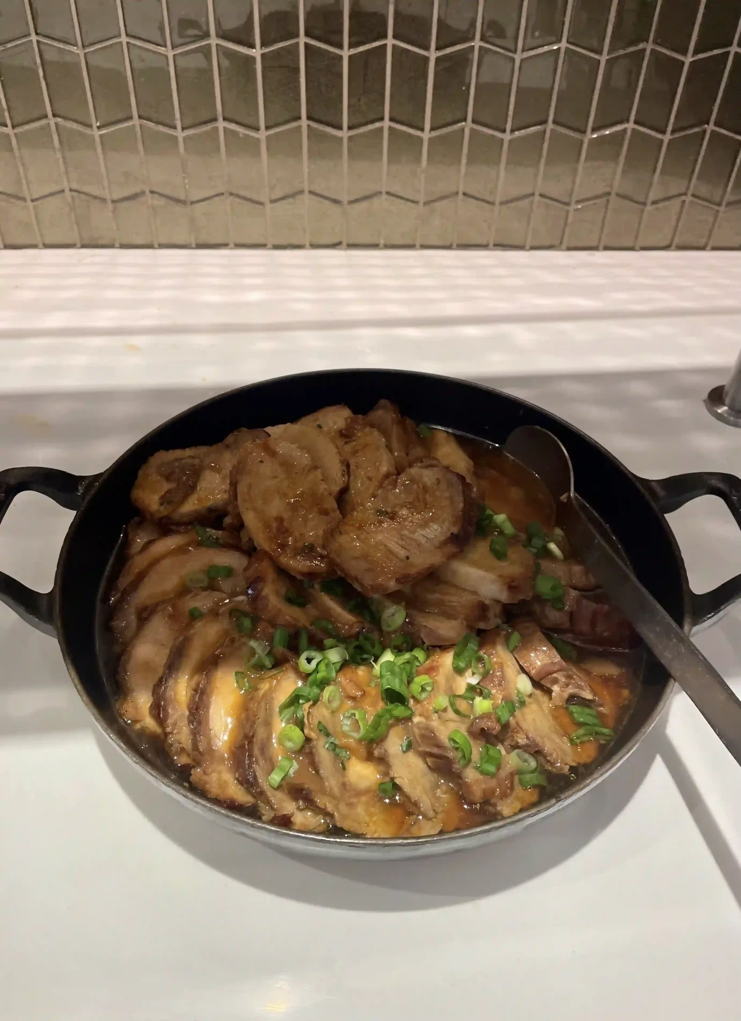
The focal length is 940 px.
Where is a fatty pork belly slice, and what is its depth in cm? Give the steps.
Position in the image: (221, 723)
Opposite edges: (216, 799), (231, 635)
Size in pixels = sqrt((231 - 216)**2 + (799 - 635)**2) = 165 px
Real size ~ 7.7 cm
Distance = focal length * real size / size in pixels = 940 * 7.7 / 165 = 43.9 cm
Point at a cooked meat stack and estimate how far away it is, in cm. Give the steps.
Position in the image: (320, 626)
Opposite edges: (128, 536), (609, 736)
Size in pixels = sqrt((609 - 128)**2 + (736 - 536)**2) = 521 px
Real size ~ 26.1 cm
Distance = focal length * real size / size in pixels = 940 * 26.1 / 521 = 47.1 cm
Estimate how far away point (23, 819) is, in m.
0.445
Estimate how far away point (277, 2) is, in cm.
61.5
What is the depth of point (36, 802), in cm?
45.1
